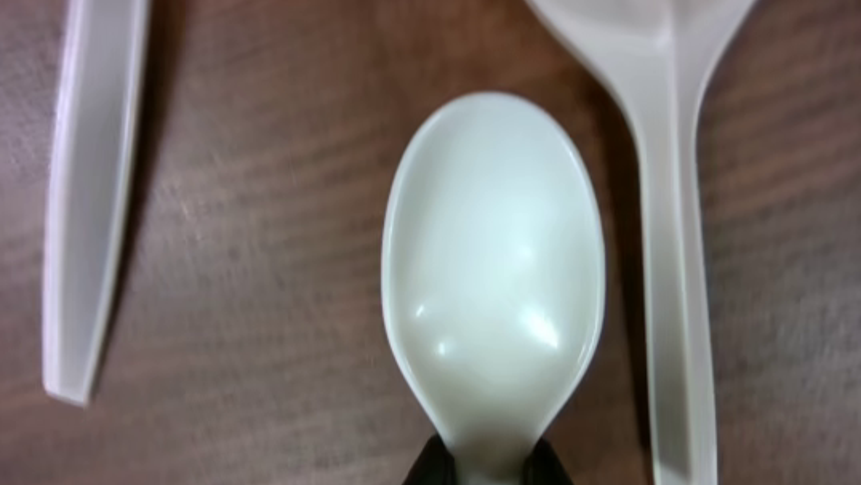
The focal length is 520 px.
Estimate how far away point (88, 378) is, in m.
0.094
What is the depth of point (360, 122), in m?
0.077
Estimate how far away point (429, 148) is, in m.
0.073
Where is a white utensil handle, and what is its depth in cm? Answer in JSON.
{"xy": [106, 16], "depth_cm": 7.4}
